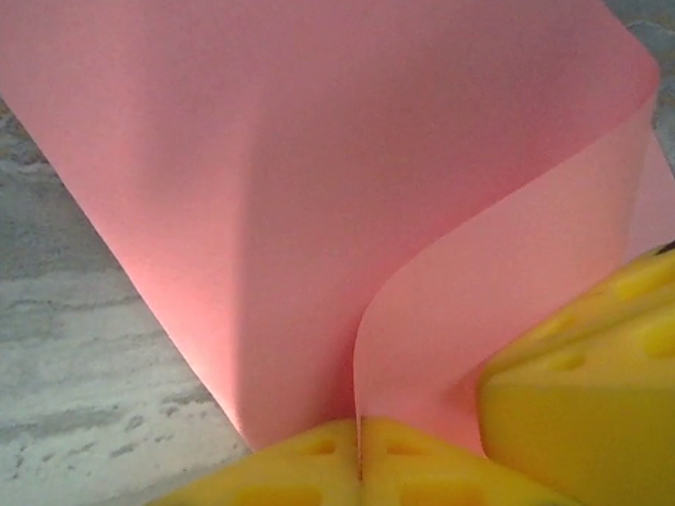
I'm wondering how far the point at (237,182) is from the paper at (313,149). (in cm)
1.3 cm

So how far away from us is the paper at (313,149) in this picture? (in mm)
88 mm

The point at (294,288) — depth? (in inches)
3.5 in

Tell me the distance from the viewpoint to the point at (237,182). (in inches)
3.3 in

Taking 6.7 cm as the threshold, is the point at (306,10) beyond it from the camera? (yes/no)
yes

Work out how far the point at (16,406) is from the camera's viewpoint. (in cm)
7.8 cm

